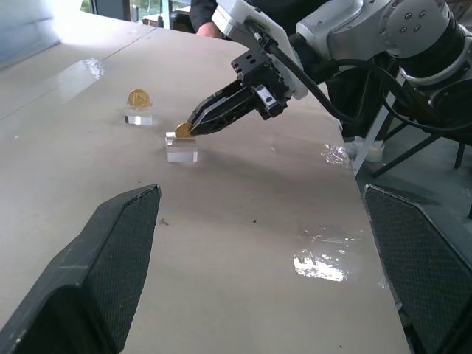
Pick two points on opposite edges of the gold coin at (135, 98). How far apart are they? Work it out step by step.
Real size ≈ 2.2 cm
Opposite edges: (128, 98), (149, 98)
Size in pixels = 149 - 128 = 21 px
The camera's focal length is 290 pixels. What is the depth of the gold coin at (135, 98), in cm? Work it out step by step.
Depth = focal length × real size / size in pixels = 290 × 2.2 / 21 = 30.4 cm
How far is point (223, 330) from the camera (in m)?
0.16
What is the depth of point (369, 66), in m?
0.26
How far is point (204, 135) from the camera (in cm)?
30.1
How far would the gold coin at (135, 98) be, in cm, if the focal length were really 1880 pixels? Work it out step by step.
Depth = focal length × real size / size in pixels = 1880 × 2.2 / 21 = 197.0 cm
